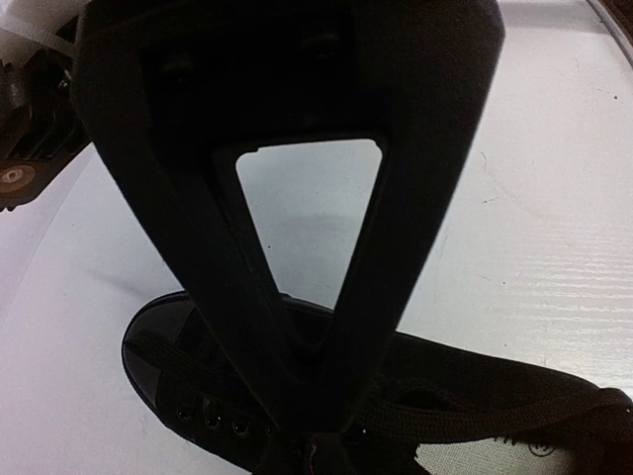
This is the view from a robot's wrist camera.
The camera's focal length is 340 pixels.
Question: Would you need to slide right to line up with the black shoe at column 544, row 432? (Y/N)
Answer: Y

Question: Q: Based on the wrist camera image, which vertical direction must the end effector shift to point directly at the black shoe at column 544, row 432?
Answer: down

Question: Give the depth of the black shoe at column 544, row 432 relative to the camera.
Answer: 9.0 cm

